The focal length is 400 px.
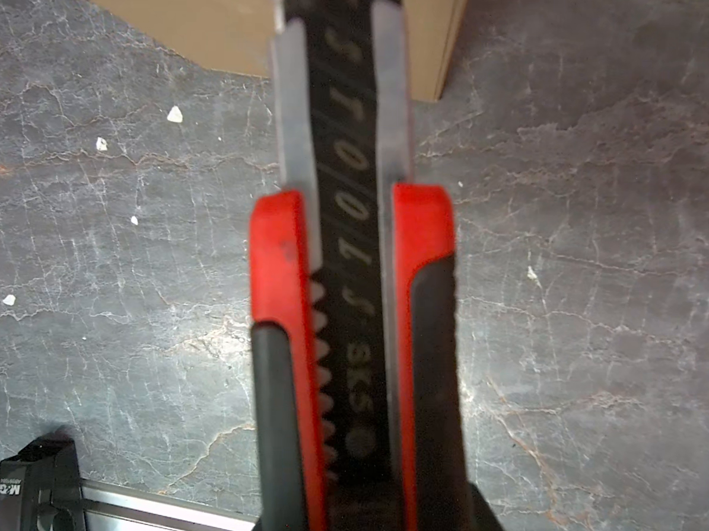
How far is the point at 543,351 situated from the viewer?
228 millimetres

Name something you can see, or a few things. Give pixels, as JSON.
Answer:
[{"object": "box", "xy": [188, 3]}]

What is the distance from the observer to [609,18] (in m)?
0.200

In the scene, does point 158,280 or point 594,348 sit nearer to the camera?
point 594,348

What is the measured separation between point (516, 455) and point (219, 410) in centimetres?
18.9

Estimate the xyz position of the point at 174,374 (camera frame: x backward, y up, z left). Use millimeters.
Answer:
(-259, -66, 114)

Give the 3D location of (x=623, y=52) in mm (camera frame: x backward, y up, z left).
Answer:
(-201, 101, -136)

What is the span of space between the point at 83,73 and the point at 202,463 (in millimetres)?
233

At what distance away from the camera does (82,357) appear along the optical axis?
265mm

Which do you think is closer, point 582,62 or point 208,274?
point 582,62

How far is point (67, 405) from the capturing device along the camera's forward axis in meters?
0.272

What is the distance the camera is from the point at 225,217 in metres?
0.239

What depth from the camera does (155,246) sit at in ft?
0.812

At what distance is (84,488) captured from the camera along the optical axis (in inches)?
11.04

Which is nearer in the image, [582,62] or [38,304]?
[582,62]

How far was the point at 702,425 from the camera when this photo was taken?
0.224m

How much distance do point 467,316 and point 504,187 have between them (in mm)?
71

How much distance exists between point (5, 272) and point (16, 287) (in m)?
0.011
